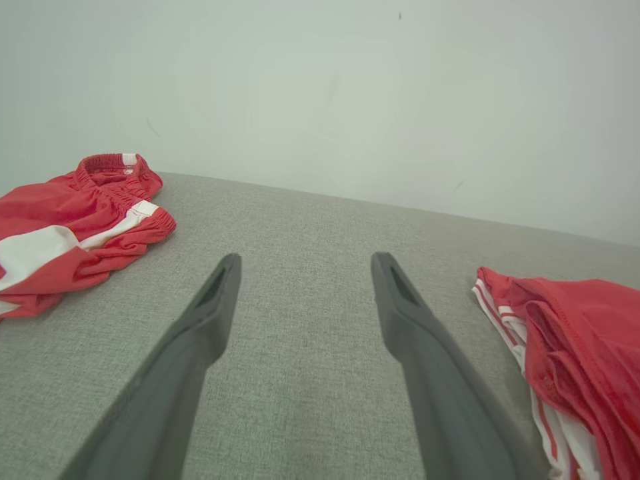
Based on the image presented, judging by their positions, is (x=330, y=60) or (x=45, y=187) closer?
(x=45, y=187)

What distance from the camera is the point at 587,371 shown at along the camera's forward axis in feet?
0.606

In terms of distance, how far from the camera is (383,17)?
505 mm

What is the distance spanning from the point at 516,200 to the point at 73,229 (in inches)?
27.58

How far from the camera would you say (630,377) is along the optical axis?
187 millimetres

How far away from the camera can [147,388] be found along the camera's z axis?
59 millimetres

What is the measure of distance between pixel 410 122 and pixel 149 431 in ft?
1.979

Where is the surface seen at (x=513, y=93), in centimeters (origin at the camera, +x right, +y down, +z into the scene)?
(32.0, -24.5, 55.0)

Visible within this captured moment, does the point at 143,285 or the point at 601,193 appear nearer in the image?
the point at 143,285

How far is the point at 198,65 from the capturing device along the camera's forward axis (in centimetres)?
53.6

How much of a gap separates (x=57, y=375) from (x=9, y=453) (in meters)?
0.044

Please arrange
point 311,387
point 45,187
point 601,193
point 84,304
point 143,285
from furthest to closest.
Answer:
1. point 601,193
2. point 45,187
3. point 143,285
4. point 84,304
5. point 311,387

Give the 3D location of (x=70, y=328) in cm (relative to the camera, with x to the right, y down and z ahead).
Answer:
(-16.7, 5.9, 20.0)

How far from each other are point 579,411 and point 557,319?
0.058 meters

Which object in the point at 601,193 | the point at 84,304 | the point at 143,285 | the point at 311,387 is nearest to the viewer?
the point at 311,387

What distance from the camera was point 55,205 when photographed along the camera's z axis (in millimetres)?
269

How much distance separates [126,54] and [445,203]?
63.2 centimetres

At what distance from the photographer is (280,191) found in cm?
45.6

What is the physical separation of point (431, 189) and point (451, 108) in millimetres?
145

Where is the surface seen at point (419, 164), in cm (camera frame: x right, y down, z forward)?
(18.3, -14.0, 60.7)

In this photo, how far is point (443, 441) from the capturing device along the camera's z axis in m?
0.060

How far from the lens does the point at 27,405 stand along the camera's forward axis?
0.157m

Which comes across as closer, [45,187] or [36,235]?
[36,235]
